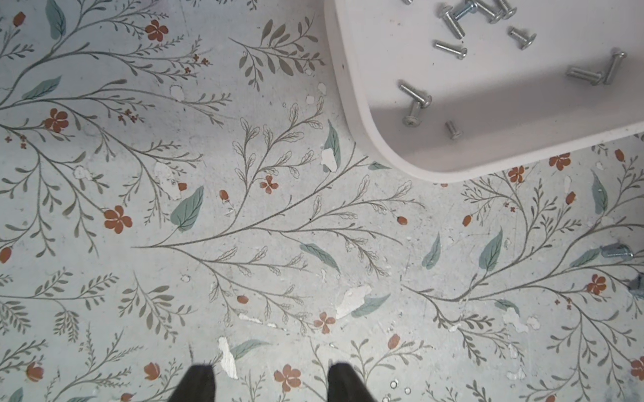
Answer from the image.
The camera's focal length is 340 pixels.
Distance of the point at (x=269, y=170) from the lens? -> The camera is 23.8 centimeters from the point at (x=269, y=170).
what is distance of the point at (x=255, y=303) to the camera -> Maybe 23.9 centimeters.
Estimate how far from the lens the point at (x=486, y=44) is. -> That's 26.1 centimeters.
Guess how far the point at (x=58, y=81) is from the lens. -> That's 20.7 centimeters.
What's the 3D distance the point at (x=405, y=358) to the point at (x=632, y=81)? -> About 25.3 centimeters, straight-line.
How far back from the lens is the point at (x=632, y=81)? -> About 27.7 centimeters from the camera.
